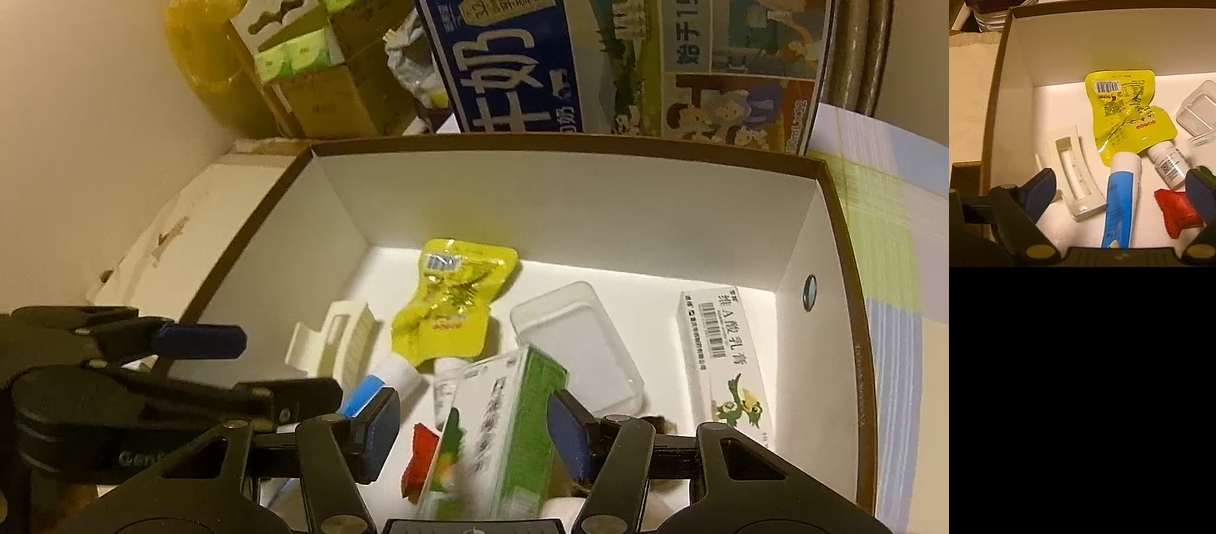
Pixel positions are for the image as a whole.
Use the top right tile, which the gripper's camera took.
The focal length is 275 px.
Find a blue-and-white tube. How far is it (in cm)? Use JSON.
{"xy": [1121, 204], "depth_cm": 21.9}
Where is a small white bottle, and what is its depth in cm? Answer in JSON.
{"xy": [1166, 160], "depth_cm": 25.0}
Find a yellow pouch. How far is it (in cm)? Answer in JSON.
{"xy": [1124, 108], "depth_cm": 28.9}
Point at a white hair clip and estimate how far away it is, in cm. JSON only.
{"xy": [1076, 171], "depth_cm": 26.1}
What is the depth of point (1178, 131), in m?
0.297
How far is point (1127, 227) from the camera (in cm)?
20.9
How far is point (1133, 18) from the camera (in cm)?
25.6
